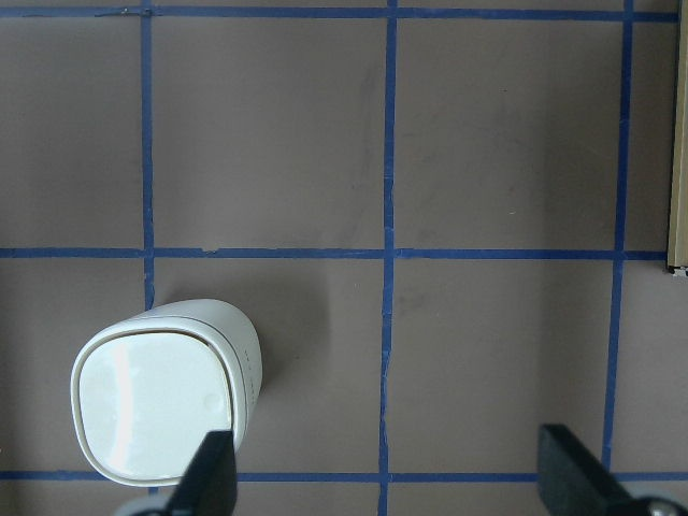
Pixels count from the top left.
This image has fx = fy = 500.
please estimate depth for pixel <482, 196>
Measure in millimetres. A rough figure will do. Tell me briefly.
Looks like 497 millimetres.
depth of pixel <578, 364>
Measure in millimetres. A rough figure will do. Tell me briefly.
It's roughly 513 millimetres from the lens.
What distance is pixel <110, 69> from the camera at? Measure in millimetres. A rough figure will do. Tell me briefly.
483 millimetres from the camera.
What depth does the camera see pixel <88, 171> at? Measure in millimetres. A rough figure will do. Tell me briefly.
Around 493 millimetres.
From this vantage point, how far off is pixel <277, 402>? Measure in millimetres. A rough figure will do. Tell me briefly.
It's about 516 millimetres away.
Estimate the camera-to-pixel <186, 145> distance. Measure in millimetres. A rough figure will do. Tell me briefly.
Close to 491 millimetres.
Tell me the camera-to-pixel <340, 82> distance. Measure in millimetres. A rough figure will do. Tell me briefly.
Its depth is about 486 millimetres.
